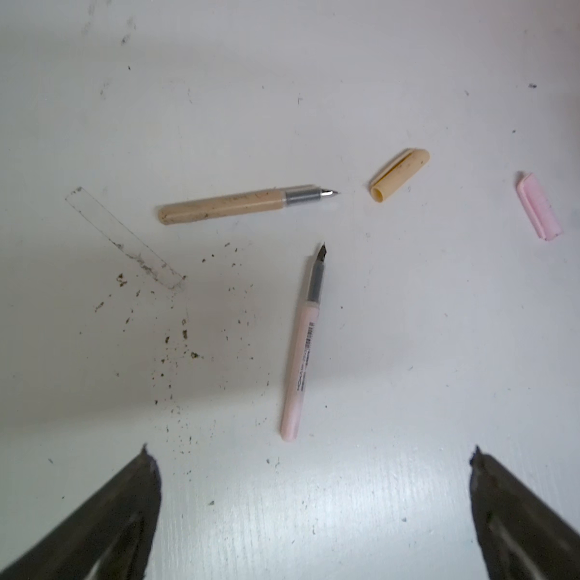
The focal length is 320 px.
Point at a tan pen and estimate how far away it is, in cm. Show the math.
Location: (266, 200)
Endpoints: (158, 216), (332, 190)
Apparent span = sqrt((332 - 158)^2 + (216 - 190)^2) = 176 px
Physical span ≈ 12.0 cm
Depth = focal length * physical span / apparent span = 320 * 12.0 / 176 = 21.8 cm
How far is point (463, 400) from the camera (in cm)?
23.9
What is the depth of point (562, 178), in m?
0.302
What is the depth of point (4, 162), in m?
0.198
